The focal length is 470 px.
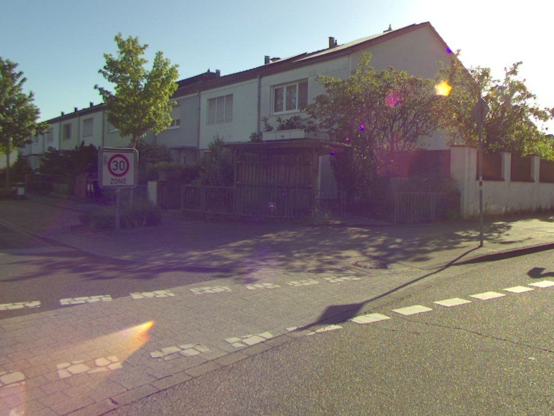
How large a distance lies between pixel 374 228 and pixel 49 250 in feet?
24.7

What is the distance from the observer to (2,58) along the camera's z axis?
26.6 m

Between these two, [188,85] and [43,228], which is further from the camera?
[188,85]

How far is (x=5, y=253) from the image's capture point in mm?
8625

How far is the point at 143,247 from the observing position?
30.9 feet

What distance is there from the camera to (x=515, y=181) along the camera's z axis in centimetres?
1677

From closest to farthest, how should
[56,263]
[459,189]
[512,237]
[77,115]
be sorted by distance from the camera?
[56,263], [512,237], [459,189], [77,115]

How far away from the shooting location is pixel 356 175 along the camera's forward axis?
1599cm

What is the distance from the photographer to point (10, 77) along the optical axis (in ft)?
86.7

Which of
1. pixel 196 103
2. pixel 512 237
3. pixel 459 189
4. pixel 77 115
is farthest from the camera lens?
pixel 77 115

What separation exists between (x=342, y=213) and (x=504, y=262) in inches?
197

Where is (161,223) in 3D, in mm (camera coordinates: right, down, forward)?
(-3201, 407, 13297)

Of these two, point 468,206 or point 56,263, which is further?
point 468,206

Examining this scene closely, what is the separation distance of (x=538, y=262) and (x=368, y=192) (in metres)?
8.41

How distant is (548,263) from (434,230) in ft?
12.0

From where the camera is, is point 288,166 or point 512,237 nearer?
point 512,237

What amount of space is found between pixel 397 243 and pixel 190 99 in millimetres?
21176

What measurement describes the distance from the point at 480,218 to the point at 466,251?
6050 mm

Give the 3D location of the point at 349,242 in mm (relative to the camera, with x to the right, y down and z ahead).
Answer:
(1591, 708, 10259)

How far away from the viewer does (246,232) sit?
11674mm

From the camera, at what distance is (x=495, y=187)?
15.9 meters

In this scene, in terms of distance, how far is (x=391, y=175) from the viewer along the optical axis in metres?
15.1

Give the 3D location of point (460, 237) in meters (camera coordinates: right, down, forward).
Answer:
(4.33, 0.68, 11.06)
